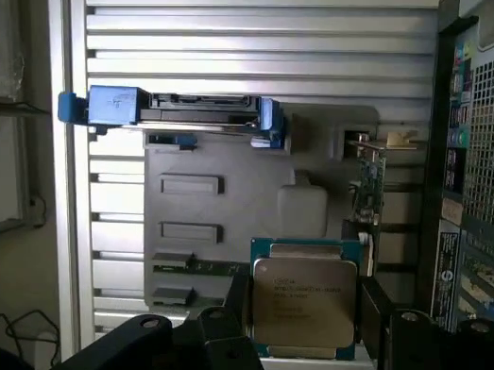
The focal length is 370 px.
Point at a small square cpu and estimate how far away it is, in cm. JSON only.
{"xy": [305, 278], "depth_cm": 13.4}
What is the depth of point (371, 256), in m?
0.28
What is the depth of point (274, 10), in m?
0.34
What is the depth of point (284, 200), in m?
0.21
